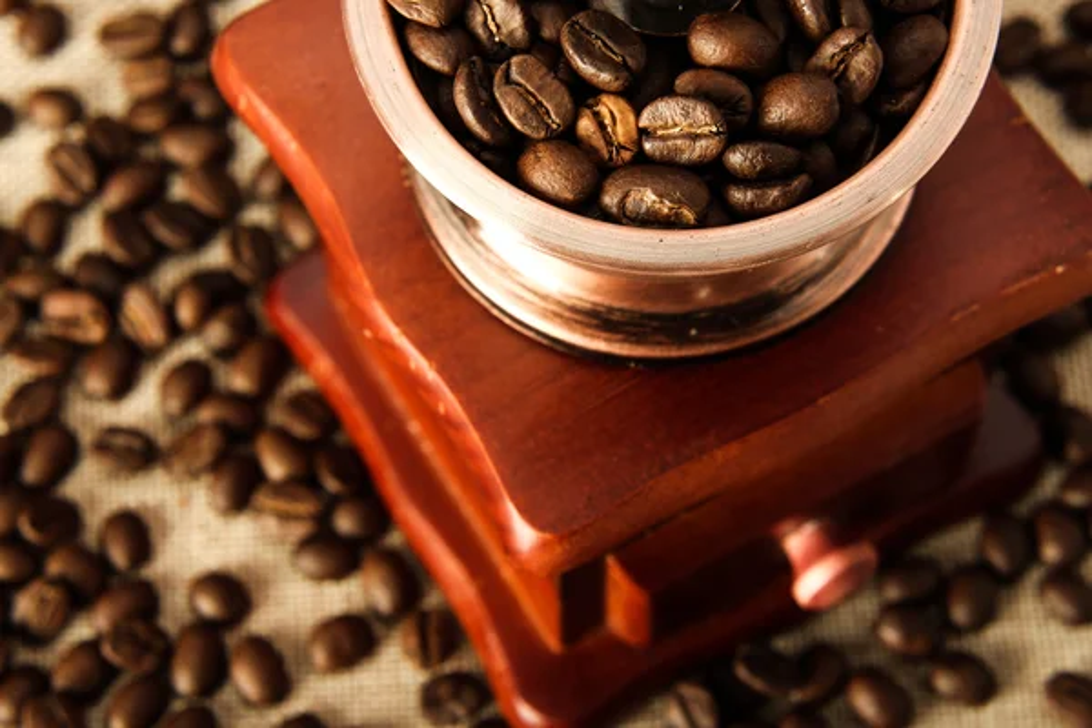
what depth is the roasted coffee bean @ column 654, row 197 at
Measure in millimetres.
224 mm.
